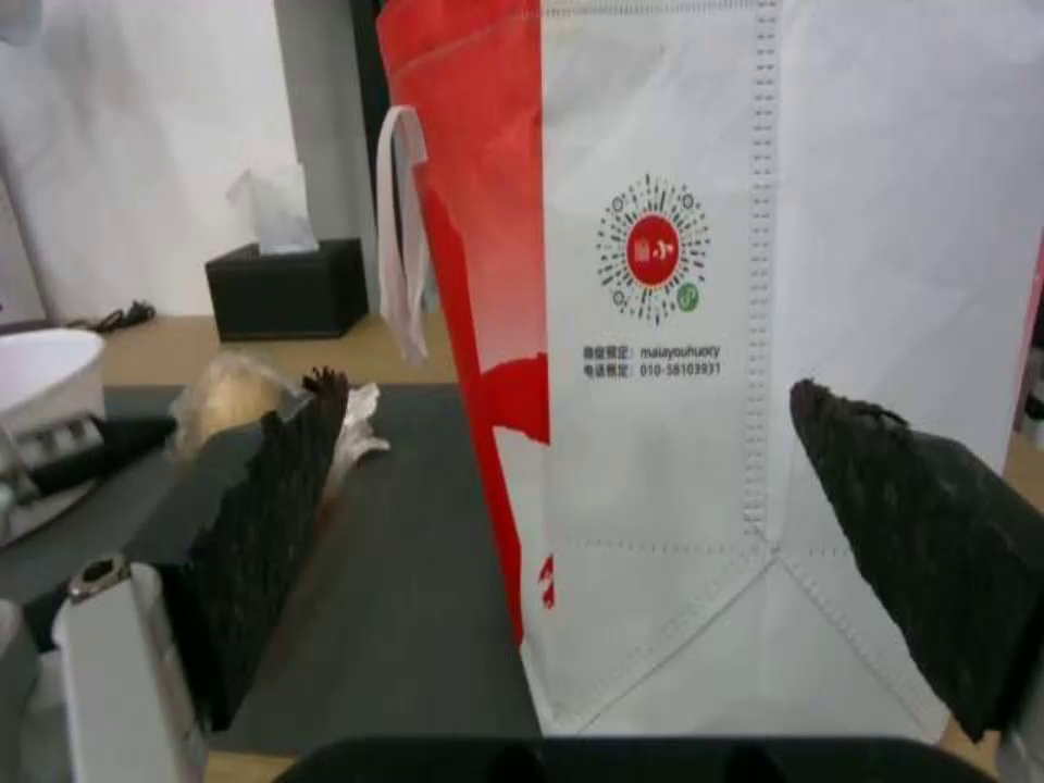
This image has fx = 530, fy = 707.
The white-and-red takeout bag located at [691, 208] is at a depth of 215 millimetres.
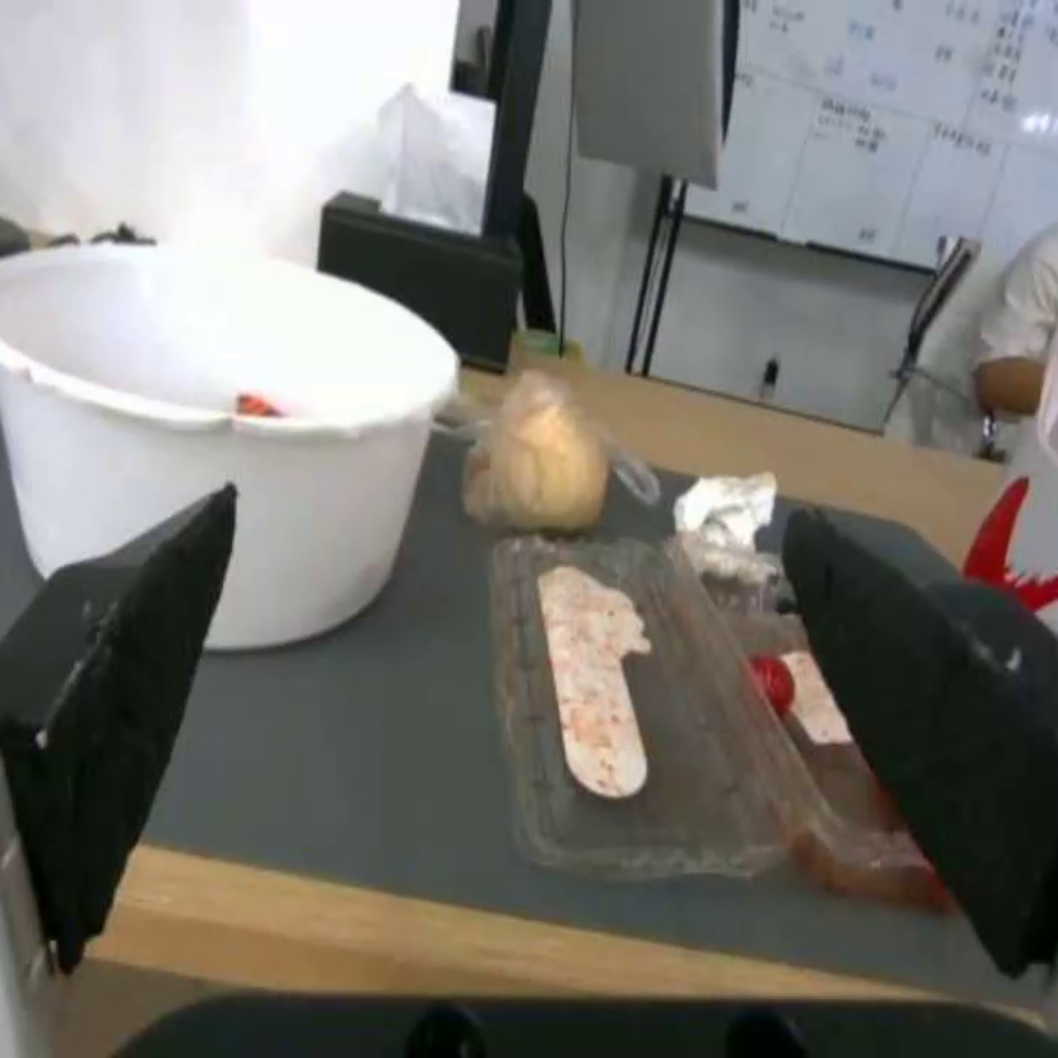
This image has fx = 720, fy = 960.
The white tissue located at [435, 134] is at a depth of 709 millimetres.
